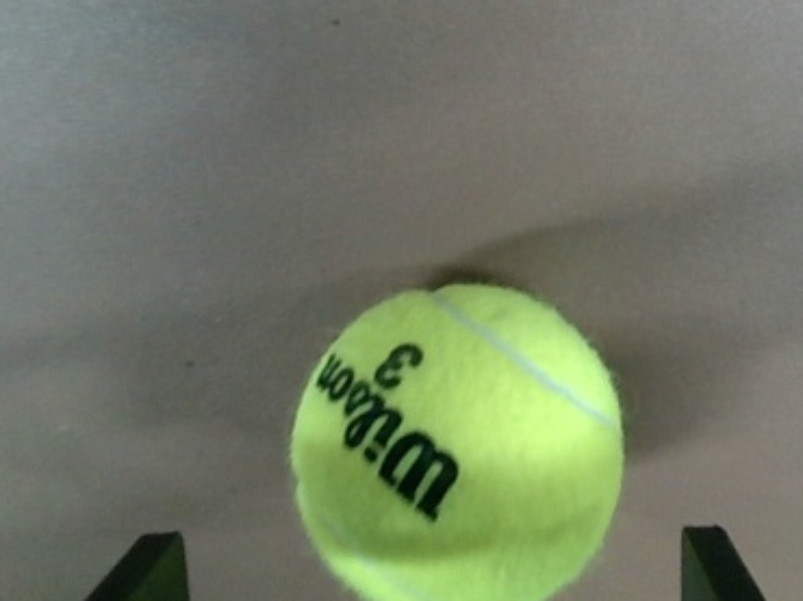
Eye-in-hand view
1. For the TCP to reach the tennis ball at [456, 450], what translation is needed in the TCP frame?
Right 0.5 cm / up 2.4 cm / back 1.3 cm
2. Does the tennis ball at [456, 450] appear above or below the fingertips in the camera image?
Above
